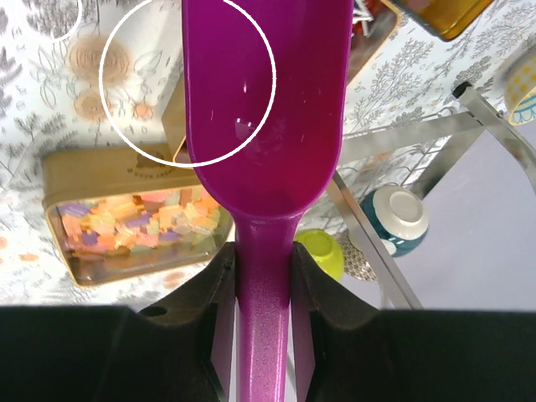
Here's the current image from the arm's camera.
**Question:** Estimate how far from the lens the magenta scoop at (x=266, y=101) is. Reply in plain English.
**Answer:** The photo places the magenta scoop at (x=266, y=101) at a depth of 11.2 centimeters.

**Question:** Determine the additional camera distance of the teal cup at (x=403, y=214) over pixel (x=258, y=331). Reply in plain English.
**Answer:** The depth of the teal cup at (x=403, y=214) exceeds that of pixel (x=258, y=331) by 34.3 centimeters.

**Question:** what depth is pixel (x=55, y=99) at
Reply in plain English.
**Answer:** The z-distance from the camera to pixel (x=55, y=99) is 24.8 centimeters.

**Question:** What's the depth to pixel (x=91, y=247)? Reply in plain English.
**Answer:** Measured from the camera, pixel (x=91, y=247) is 39.1 centimeters away.

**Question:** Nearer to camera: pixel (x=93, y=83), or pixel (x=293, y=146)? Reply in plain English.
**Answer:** In the comparison between pixel (x=93, y=83) and pixel (x=293, y=146), the closer to the camera is pixel (x=293, y=146).

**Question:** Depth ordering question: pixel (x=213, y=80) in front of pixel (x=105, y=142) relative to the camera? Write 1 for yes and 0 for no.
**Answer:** 1

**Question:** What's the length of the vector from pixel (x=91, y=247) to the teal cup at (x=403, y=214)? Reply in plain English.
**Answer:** The direct distance between pixel (x=91, y=247) and the teal cup at (x=403, y=214) works out to 41.9 centimeters.

